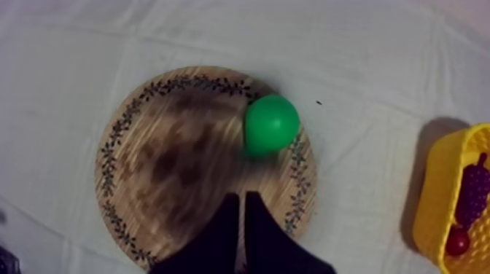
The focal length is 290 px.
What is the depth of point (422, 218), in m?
0.343
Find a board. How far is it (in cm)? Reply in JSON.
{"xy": [168, 167], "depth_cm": 37.0}
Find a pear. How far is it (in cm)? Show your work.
Location: (270, 124)
Edges: (271, 94), (271, 153)
Span in pixels = 153 - 94 = 59 px
Physical span ≈ 6.9 cm
Depth = focal length · physical span / span in pixels = 290 · 6.9 / 59 = 33.9 cm
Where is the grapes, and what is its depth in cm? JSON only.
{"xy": [474, 186], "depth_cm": 34.2}
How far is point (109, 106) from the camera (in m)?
0.373
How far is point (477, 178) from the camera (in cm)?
34.1
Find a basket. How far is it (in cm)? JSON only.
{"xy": [445, 211], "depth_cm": 28.4}
